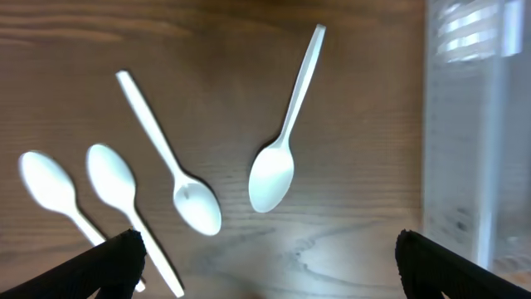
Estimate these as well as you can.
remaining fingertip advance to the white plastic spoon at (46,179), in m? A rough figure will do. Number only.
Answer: 0.14
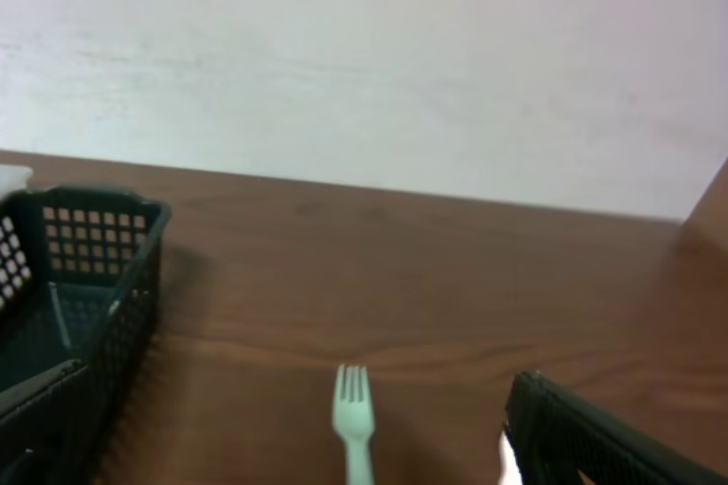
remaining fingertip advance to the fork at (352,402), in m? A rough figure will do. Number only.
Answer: 0.15
